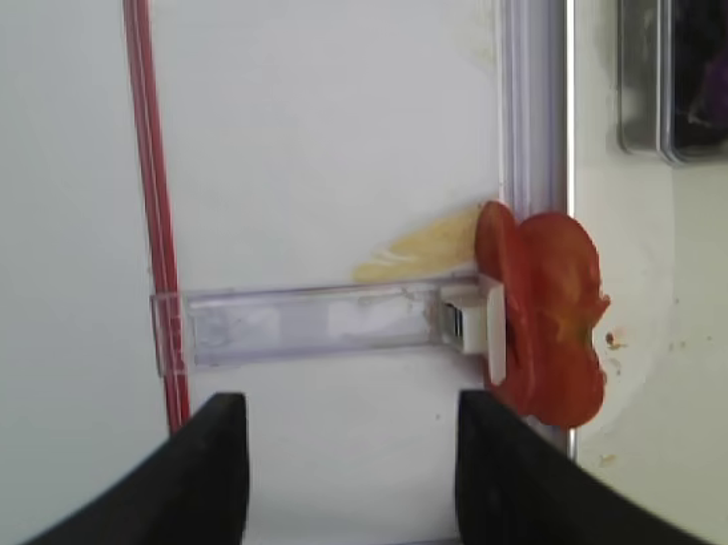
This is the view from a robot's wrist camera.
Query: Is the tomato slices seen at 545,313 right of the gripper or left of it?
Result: Right
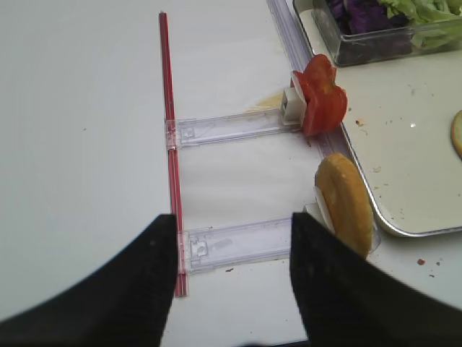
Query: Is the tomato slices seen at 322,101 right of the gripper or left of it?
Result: Right
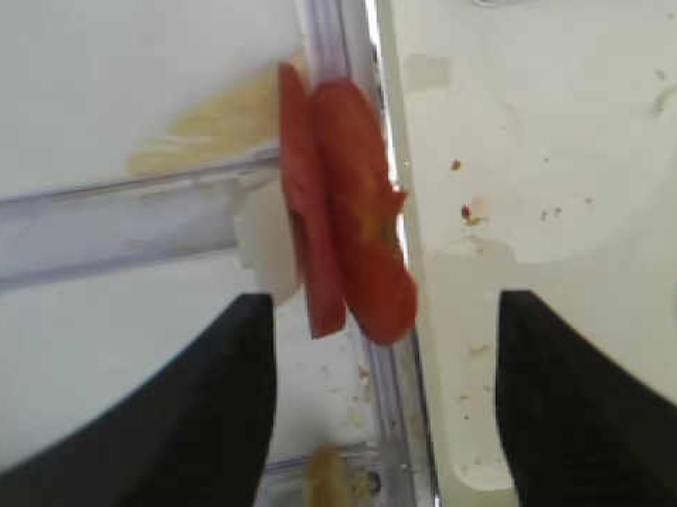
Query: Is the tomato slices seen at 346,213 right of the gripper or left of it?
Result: Left
